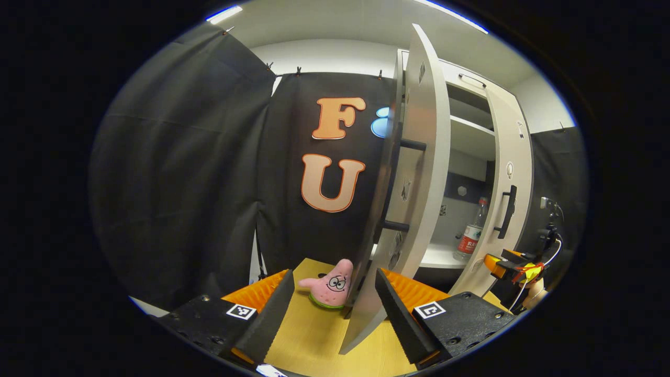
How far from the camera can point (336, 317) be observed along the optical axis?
0.38 metres

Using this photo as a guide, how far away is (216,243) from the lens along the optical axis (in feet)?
2.22

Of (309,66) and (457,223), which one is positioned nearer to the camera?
(457,223)

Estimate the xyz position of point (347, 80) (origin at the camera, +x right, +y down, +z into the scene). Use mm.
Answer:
(85, -815, 862)

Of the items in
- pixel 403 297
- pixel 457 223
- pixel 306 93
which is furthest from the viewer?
pixel 306 93

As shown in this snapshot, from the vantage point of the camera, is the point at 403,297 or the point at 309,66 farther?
the point at 309,66

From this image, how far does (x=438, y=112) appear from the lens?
13.7 cm

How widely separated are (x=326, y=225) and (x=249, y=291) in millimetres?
816

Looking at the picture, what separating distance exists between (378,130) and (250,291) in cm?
93.6

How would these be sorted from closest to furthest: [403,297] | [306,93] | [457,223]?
1. [403,297]
2. [457,223]
3. [306,93]

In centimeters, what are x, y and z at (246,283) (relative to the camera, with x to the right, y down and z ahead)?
(-55.9, 66.4, 80.3)

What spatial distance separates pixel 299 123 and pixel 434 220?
95.2cm

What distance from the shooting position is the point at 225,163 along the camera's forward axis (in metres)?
0.71

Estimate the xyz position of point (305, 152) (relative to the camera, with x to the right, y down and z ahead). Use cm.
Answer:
(-16.0, -24.3, 90.1)

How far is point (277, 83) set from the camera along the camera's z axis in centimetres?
94.1

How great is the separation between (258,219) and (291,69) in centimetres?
127.8

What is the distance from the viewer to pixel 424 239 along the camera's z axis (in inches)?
5.79

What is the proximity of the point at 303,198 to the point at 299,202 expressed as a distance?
0.04m

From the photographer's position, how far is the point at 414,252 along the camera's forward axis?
0.15m

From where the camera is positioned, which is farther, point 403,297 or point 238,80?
point 238,80

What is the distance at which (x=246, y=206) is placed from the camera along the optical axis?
0.83 m

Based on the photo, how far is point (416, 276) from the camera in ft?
1.71

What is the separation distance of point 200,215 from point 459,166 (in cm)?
121.3
